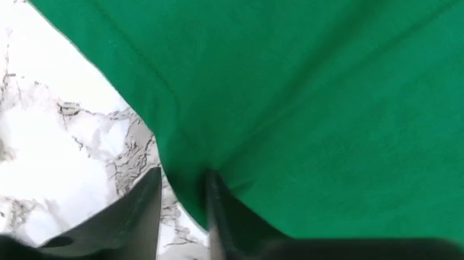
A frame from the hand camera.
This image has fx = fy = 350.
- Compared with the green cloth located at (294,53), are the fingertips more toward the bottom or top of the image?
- bottom
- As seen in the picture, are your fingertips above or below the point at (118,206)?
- above
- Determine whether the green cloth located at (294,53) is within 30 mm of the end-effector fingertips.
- no
